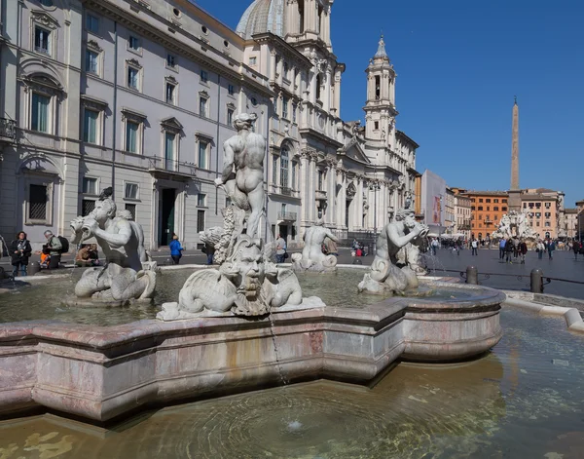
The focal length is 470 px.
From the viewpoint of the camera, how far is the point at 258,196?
6.48 meters

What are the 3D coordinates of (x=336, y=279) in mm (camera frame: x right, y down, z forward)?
(786, 881, 8414)

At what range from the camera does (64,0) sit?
2138 cm

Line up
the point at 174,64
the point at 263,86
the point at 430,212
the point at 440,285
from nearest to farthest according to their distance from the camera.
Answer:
the point at 440,285
the point at 174,64
the point at 263,86
the point at 430,212

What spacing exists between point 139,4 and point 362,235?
38.4 metres

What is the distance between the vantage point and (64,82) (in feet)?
70.9

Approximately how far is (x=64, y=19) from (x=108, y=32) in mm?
2718

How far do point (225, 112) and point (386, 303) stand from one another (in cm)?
3082

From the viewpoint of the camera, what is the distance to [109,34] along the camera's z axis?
2402 cm

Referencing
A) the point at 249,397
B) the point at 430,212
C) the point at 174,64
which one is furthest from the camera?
the point at 430,212

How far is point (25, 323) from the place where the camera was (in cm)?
332

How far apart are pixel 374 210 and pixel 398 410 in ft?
204

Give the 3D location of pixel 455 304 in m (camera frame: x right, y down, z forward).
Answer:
(1.61, 0.74, 4.67)

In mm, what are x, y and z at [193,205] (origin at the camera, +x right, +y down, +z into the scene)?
(-6230, -1535, 29906)

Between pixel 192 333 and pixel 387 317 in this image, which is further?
pixel 387 317

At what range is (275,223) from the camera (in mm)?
39500

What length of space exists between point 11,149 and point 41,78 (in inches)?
137

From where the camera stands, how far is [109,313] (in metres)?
4.42

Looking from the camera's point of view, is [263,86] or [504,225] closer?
[263,86]

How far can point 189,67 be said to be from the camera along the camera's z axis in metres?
29.8

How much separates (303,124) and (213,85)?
13206 mm

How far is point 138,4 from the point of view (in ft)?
83.7

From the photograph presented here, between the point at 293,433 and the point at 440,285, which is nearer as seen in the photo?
the point at 293,433
